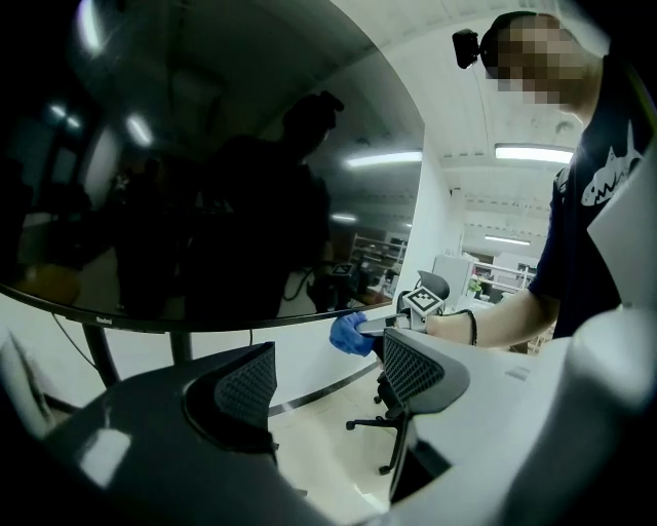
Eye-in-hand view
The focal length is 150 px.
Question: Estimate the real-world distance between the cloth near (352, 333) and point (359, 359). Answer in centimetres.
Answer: about 122.2 centimetres

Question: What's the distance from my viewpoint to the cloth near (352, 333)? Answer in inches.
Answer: about 11.0 inches

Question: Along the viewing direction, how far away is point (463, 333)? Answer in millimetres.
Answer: about 233 millimetres

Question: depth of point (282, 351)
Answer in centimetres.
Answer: about 72.3 centimetres

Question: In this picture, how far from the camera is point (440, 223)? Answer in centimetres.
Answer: about 204.4 centimetres

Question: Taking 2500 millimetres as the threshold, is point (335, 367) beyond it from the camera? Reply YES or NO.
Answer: NO

